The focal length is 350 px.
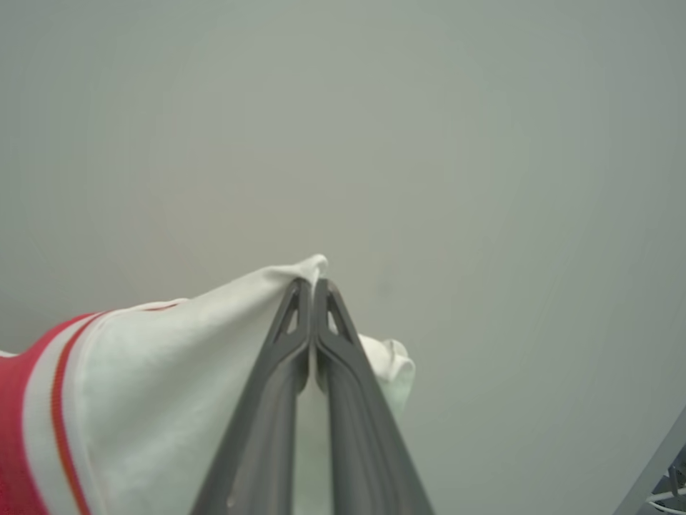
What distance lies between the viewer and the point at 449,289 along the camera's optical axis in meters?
0.35

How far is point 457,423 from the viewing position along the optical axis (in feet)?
1.27

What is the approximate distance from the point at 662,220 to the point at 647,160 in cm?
5.9

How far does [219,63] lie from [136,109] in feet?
0.29

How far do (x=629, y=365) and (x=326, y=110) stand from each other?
392mm

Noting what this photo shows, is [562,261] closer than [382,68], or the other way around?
[382,68]

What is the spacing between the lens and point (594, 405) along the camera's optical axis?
1.276ft

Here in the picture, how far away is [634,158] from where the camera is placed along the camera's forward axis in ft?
1.11

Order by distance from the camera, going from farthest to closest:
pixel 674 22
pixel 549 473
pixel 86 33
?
pixel 549 473, pixel 674 22, pixel 86 33

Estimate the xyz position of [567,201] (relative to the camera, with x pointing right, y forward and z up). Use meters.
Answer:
(0.202, 0.341, 0.051)

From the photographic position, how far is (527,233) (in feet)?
1.13

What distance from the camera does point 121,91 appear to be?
0.30 meters

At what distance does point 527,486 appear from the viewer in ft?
1.33

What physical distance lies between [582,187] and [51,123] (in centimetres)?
49.8

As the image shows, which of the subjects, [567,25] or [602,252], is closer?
[567,25]

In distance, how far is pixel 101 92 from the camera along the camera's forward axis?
0.975ft

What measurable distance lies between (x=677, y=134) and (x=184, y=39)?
17.71 inches

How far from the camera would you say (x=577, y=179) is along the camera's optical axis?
33.8 cm

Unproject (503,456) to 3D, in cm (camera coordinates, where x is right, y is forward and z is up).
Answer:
(17.2, 39.8, -21.6)

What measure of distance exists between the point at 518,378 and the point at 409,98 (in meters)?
0.29

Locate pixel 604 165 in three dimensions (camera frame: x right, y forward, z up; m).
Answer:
(0.233, 0.337, 0.082)

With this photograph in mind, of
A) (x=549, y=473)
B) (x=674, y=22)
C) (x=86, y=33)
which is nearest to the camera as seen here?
(x=86, y=33)

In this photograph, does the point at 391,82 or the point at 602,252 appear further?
the point at 602,252
